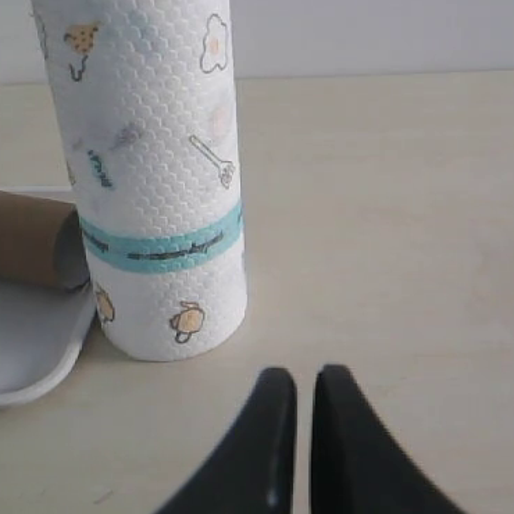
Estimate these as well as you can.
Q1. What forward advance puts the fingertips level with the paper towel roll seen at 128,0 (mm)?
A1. The paper towel roll seen at 128,0 is 177 mm ahead.

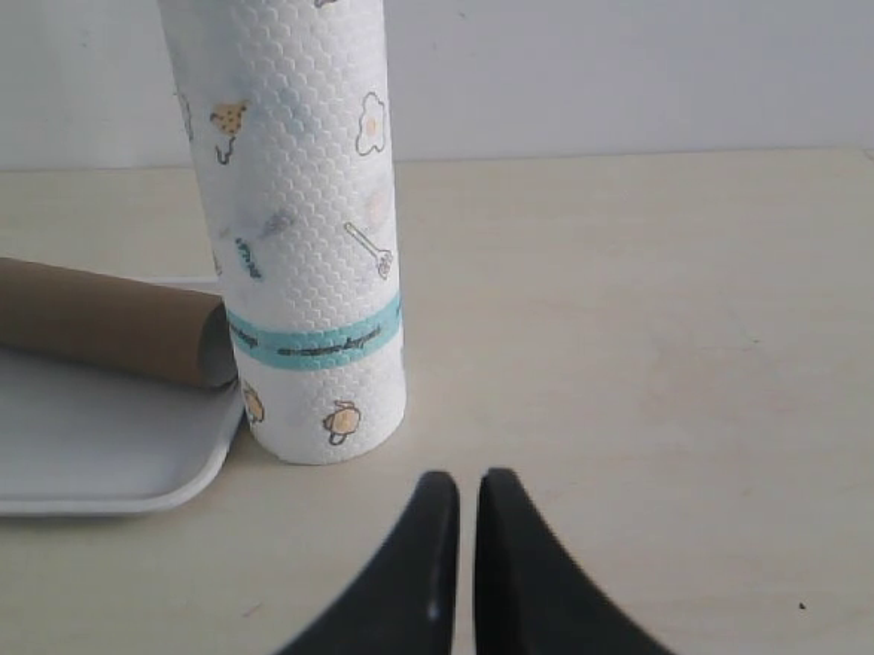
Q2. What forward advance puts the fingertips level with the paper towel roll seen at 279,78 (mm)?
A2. The paper towel roll seen at 279,78 is 177 mm ahead.

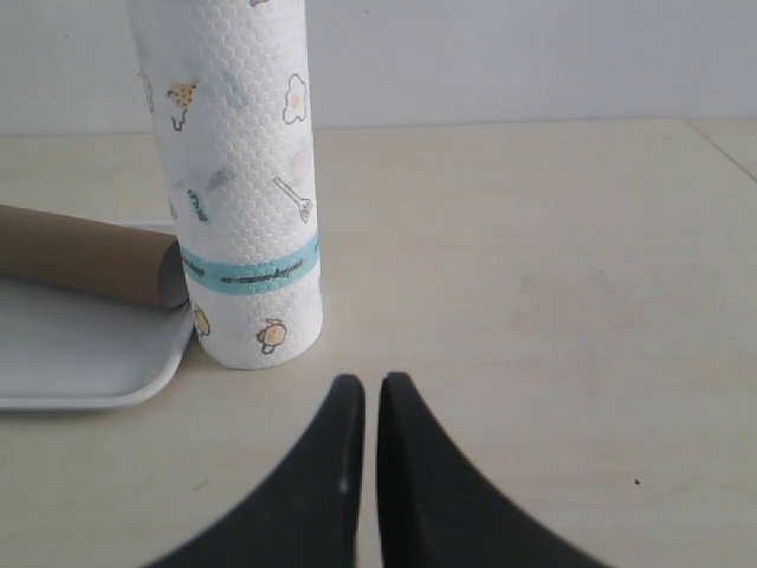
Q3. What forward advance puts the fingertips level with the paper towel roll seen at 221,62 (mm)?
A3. The paper towel roll seen at 221,62 is 177 mm ahead.

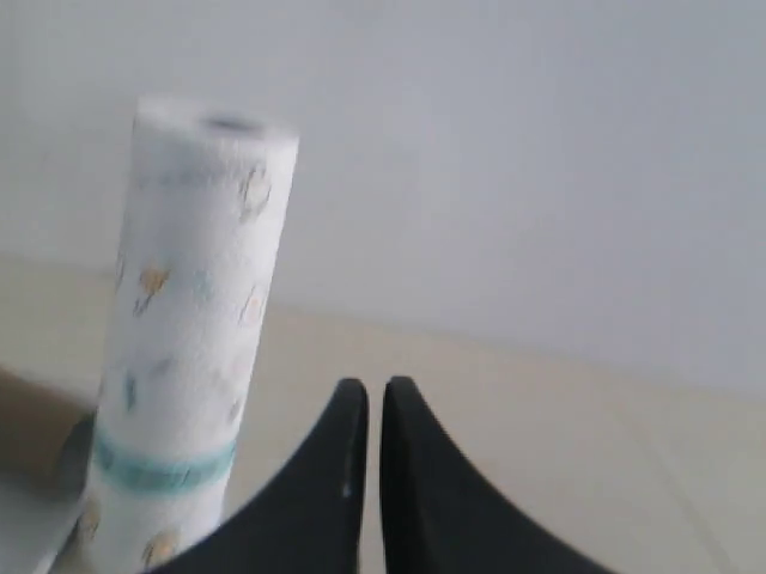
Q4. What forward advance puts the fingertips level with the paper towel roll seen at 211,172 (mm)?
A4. The paper towel roll seen at 211,172 is 178 mm ahead.

